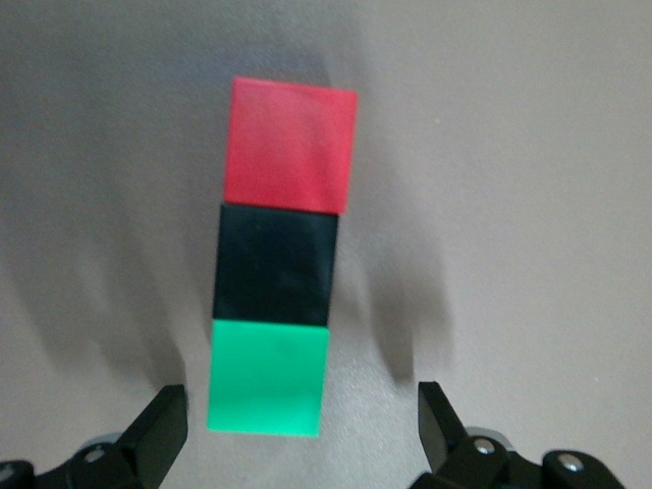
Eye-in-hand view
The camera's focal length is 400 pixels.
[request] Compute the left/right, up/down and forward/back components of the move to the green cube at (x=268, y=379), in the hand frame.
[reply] Left 0.8 cm, up 2.4 cm, back 4.1 cm.
